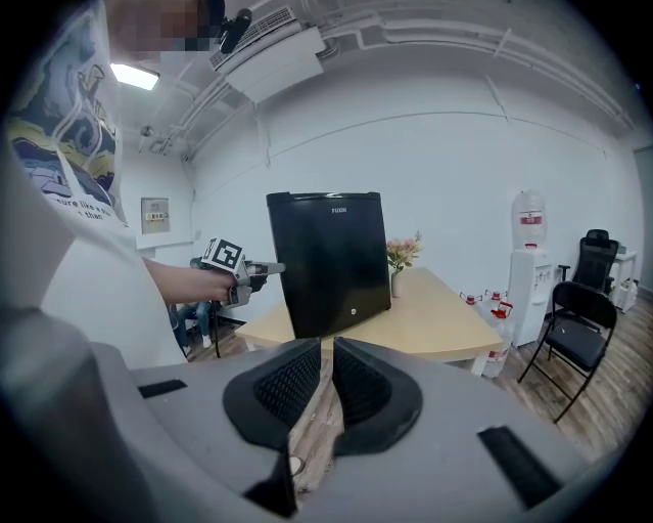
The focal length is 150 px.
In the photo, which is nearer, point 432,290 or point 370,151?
point 432,290

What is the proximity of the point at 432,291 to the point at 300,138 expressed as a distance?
179.6 cm

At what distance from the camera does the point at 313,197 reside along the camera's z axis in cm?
46.2

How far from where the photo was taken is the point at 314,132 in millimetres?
1318

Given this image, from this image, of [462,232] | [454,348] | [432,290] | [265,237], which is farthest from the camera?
[265,237]

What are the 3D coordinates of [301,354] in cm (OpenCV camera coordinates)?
(-1.5, 5.5, 8.4)

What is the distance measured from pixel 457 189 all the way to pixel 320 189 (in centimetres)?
121.2

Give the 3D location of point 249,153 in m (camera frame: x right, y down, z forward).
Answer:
(-0.965, -1.364, 1.604)

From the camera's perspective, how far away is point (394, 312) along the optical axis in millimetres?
597

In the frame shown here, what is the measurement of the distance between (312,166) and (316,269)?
1.329m

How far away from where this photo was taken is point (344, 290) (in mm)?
527

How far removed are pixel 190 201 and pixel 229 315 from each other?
2096mm

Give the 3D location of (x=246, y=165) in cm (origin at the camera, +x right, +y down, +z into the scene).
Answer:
(-100.3, -120.9, 164.5)

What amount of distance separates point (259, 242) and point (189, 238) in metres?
1.605

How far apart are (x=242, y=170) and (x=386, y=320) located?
221.4 centimetres

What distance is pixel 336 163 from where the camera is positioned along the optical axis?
130.1 centimetres

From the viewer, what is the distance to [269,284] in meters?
1.828

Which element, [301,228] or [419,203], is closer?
[301,228]

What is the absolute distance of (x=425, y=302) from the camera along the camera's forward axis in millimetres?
620

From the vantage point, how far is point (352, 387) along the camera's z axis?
79 millimetres

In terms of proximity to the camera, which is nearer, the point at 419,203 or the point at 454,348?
the point at 454,348

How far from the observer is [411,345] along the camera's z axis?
39.2 centimetres

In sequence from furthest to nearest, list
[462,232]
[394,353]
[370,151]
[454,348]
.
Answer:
[370,151] > [462,232] > [454,348] > [394,353]
